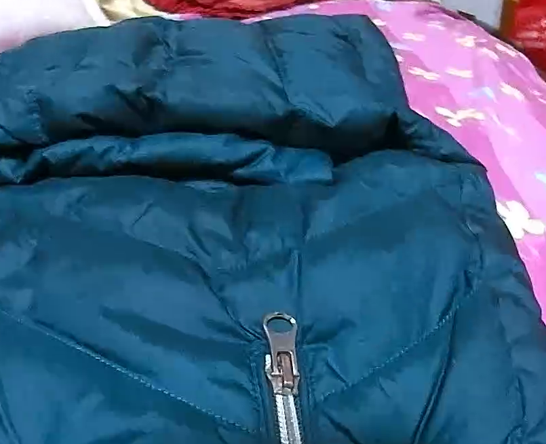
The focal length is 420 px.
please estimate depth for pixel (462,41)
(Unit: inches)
23.3 inches

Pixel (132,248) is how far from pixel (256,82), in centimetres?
10.5 centimetres

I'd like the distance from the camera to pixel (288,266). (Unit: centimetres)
14.9 centimetres

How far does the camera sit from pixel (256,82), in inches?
8.0 inches

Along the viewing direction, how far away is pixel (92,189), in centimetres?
18.4 centimetres

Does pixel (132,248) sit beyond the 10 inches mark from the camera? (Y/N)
N

